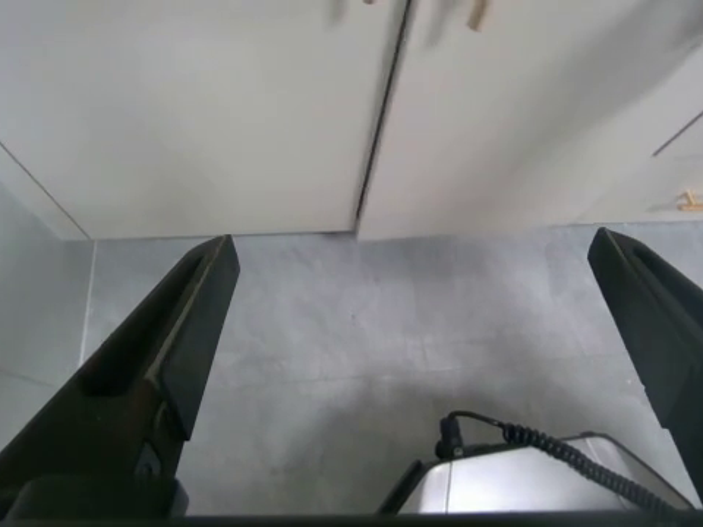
camera-to-floor at pixel (397, 337) distance (mm): 827
greater camera distance (the point at (664, 31), the point at (246, 201)): point at (246, 201)
camera distance the point at (51, 259) minus the point at (293, 97) (mm): 180
the point at (535, 100) z-depth (mm): 527
